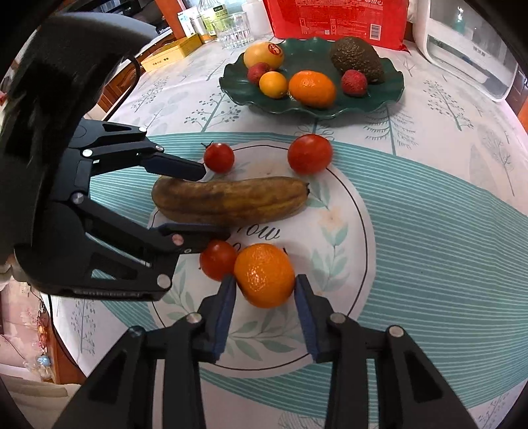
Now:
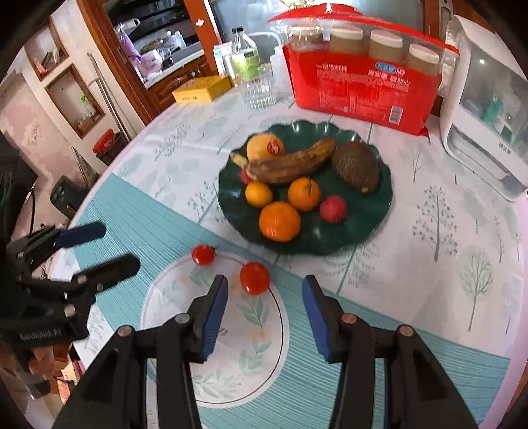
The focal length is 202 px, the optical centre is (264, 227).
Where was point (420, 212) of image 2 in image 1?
[428, 94]
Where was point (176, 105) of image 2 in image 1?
[146, 74]
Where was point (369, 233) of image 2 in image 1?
[398, 95]
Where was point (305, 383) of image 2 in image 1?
[409, 270]
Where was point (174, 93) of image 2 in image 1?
[143, 63]
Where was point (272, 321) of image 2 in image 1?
[338, 196]
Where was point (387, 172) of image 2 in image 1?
[389, 62]
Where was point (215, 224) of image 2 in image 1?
[225, 124]
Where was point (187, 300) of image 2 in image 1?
hidden
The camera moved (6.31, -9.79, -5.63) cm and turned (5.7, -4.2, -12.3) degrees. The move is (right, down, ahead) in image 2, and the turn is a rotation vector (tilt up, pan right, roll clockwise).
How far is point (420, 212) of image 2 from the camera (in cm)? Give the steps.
Match in image 1: (428, 94)
Lens distortion: too large to triangulate
Depth ≈ 22.2 cm
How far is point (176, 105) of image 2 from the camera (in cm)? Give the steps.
Match in image 1: (146, 74)
Lens distortion: too large to triangulate
Depth ≈ 54.2 cm
